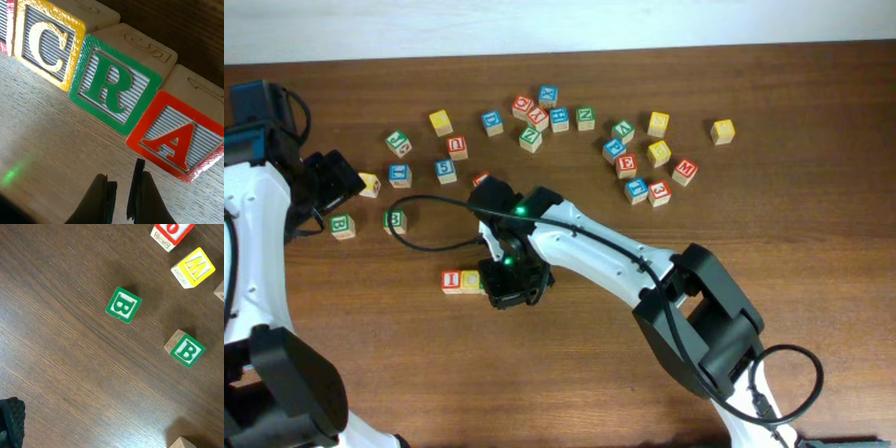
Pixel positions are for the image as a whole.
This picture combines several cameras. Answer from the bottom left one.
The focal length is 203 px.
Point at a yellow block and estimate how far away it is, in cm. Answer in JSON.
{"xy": [193, 267], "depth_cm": 21.0}
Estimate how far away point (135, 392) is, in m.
0.267
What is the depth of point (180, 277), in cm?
22.8
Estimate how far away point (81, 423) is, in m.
0.275
